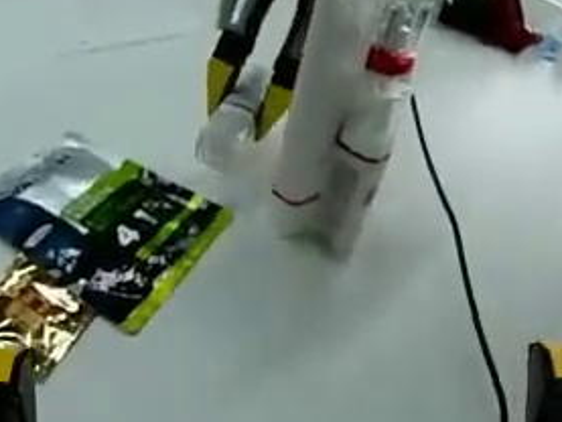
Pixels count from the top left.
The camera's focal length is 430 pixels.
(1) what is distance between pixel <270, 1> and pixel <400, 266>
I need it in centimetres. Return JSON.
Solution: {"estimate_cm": 21.5}
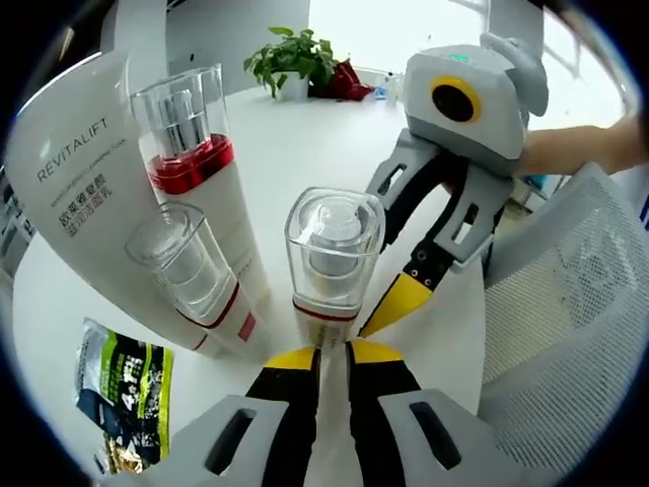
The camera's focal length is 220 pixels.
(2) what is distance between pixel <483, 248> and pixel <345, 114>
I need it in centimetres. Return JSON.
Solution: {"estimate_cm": 63.3}
